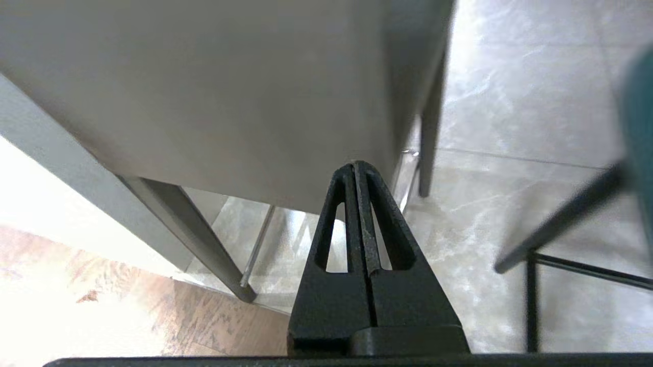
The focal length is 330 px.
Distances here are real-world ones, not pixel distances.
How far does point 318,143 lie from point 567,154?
3.291 ft

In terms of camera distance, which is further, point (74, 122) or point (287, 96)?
point (74, 122)

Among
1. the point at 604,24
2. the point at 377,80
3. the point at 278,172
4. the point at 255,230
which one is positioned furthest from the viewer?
the point at 604,24

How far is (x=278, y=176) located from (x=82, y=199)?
55.0 centimetres

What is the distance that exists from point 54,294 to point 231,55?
1.119m

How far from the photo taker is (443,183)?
0.952 m

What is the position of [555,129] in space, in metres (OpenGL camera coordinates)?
(0.704, 0.170, -1.001)

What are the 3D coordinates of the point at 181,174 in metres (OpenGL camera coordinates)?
(-0.149, 0.011, -0.337)

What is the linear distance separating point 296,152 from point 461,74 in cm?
118.7

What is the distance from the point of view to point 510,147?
98.8 centimetres

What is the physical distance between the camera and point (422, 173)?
84.7 cm

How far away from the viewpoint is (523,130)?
3.345 ft

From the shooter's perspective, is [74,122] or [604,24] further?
[604,24]

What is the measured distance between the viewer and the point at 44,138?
544 millimetres

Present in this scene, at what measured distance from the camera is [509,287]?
2.472 ft

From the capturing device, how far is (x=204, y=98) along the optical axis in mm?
223

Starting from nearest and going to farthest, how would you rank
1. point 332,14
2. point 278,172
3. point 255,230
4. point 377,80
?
point 332,14 < point 377,80 < point 278,172 < point 255,230

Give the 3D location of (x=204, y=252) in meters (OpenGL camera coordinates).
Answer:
(-0.225, -0.124, -0.607)

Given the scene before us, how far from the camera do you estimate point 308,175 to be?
26.6 centimetres

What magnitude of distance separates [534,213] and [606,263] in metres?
0.180

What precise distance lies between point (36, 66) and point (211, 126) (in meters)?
0.146

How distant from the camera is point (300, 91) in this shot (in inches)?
7.61

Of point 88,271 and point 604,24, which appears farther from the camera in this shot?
point 604,24
